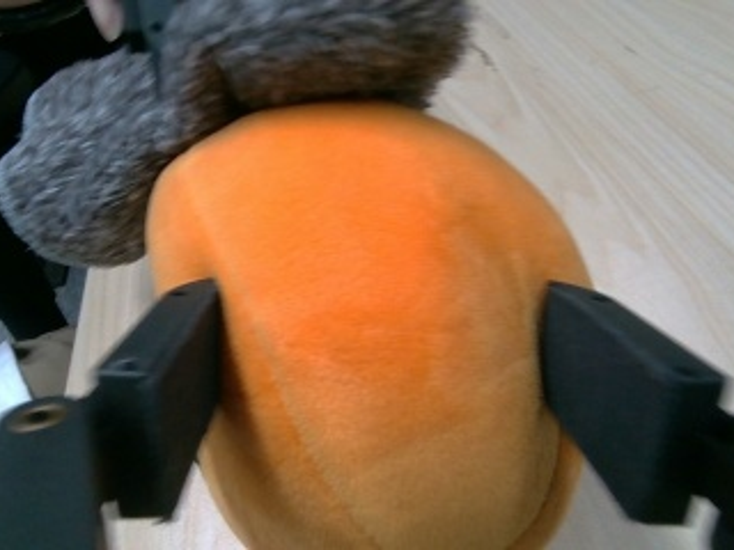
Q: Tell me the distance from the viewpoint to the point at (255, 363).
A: 81 mm.
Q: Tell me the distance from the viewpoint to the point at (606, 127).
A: 279 mm.
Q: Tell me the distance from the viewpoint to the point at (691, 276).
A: 210 mm.
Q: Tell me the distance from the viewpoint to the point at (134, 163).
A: 129 mm.
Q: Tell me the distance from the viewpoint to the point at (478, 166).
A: 100 mm.
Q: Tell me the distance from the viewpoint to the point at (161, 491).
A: 66 mm.
